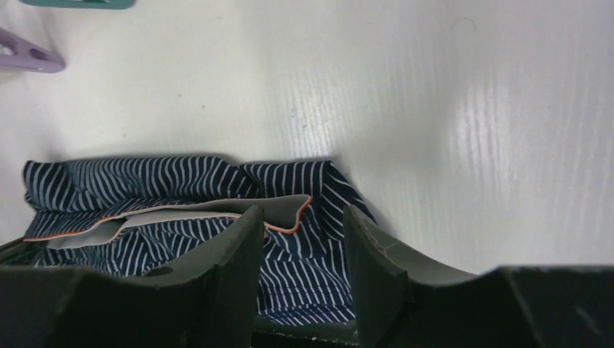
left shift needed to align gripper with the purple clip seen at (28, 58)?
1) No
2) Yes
2
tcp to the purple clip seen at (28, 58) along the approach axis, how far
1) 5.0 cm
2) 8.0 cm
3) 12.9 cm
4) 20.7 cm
3
